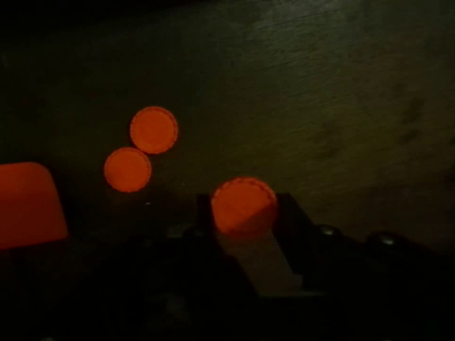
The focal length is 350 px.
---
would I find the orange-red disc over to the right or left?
left
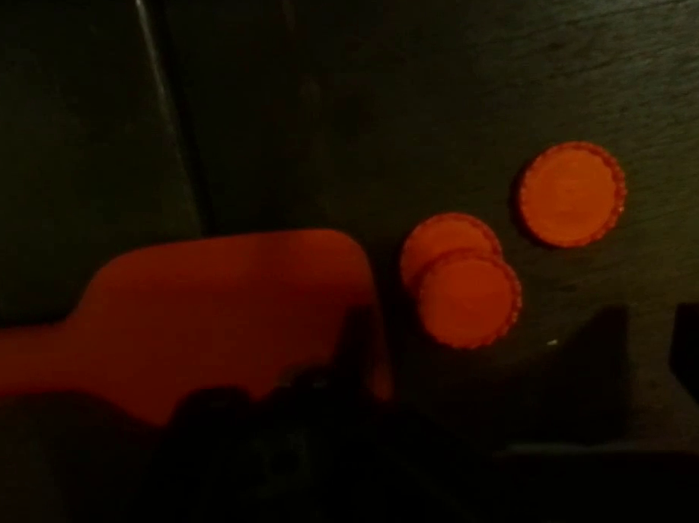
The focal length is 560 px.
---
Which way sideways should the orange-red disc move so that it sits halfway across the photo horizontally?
left
